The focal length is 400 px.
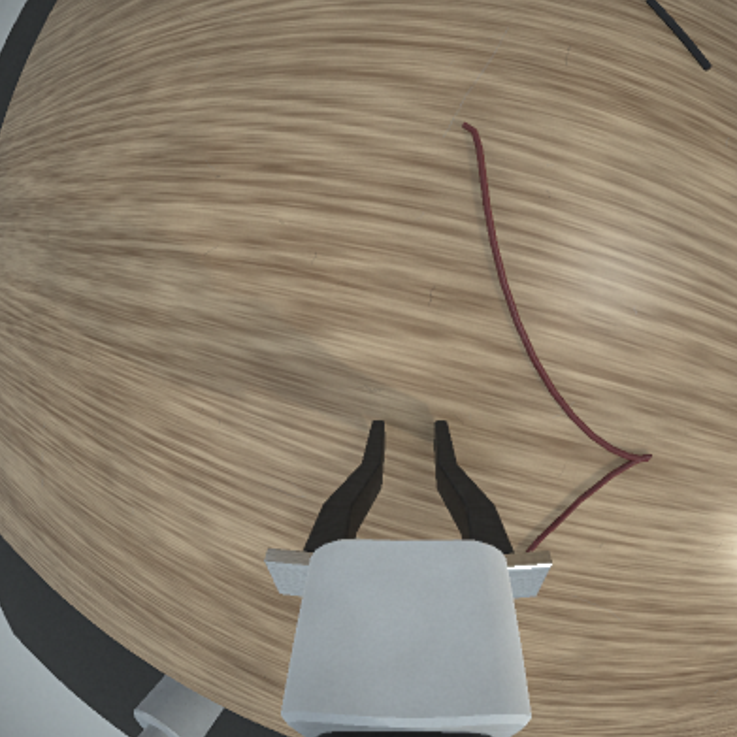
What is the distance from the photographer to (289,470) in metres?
0.203

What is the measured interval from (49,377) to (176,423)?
6.01 inches

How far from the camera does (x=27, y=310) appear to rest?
0.846 feet

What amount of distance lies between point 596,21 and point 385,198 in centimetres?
15.5

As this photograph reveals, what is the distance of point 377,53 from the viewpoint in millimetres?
161

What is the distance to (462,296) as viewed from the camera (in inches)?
6.62

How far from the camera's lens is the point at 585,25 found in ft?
0.425

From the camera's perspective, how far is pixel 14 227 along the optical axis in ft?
0.843

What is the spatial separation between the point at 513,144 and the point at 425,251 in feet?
0.216

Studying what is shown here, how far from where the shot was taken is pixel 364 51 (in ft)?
0.531

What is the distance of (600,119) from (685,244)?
70 millimetres

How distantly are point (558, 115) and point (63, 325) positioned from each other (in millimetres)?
343

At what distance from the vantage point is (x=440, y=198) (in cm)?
16.4

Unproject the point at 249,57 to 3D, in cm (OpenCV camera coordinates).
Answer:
(-7.4, -18.1, 17.8)

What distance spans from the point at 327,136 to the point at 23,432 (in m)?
0.374

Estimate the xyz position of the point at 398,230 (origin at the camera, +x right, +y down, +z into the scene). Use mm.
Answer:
(13, -61, 171)

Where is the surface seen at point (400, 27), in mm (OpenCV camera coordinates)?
(12, -178, 155)

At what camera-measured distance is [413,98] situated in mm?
160
